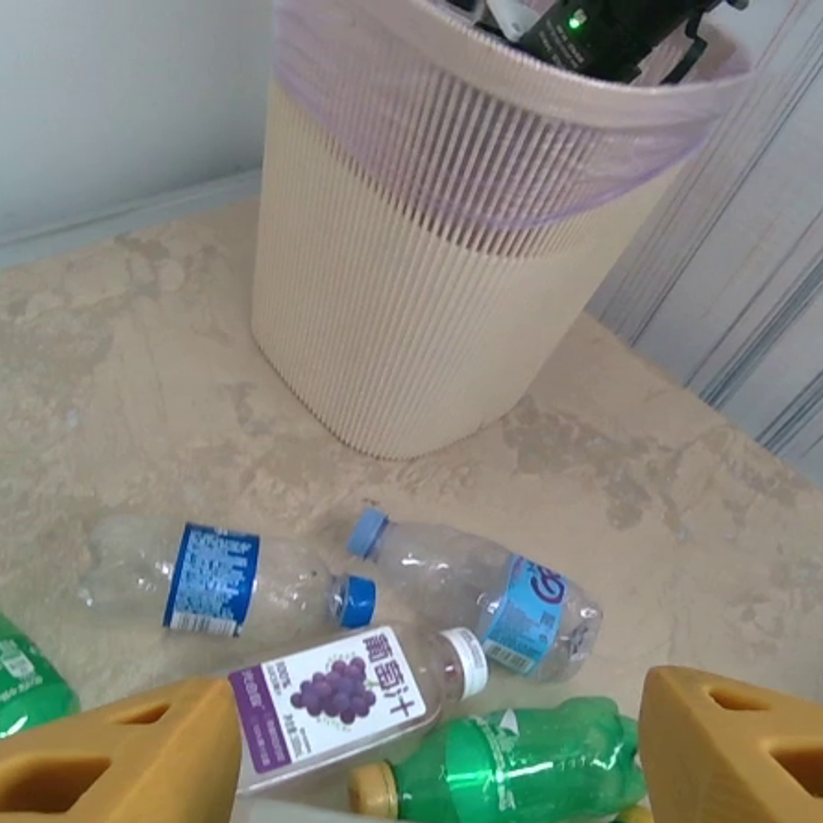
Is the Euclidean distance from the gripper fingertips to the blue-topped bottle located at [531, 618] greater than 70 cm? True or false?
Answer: False.
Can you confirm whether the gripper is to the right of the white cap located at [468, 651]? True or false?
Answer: False.
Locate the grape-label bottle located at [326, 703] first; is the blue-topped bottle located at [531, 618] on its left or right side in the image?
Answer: Right.
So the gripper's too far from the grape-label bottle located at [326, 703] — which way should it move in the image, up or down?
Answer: Down.
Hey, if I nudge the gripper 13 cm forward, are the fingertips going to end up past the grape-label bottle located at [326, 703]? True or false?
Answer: False.
